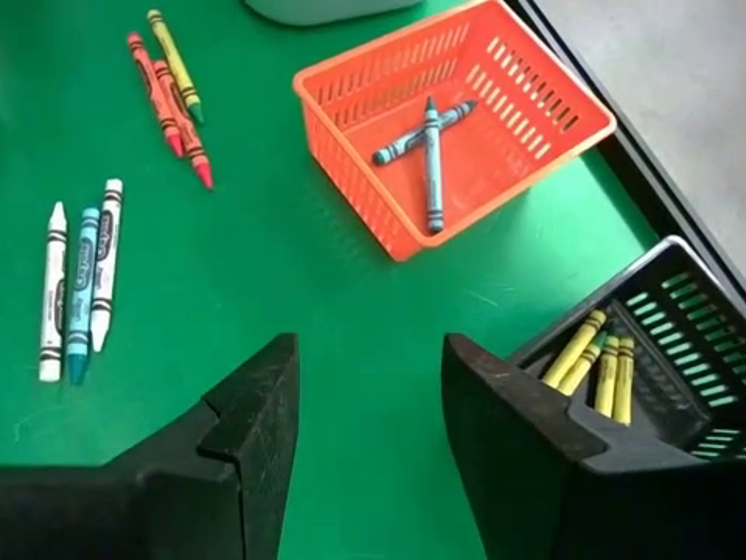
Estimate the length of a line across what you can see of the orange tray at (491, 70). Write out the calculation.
True size ≈ 15.1 cm
Edge pixels: (332, 183), (544, 45)
Apparent size = √((544 - 332)² + (183 - 45)²) = 253 px
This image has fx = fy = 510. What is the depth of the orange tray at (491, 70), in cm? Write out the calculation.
Depth = focal length · true size / apparent size = 510 · 15.1 / 253 = 30.4 cm
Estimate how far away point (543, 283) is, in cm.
30.2
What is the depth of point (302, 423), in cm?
24.7
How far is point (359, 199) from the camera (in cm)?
27.7
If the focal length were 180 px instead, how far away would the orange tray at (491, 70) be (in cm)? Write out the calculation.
Depth = focal length · true size / apparent size = 180 · 15.1 / 253 = 10.7 cm
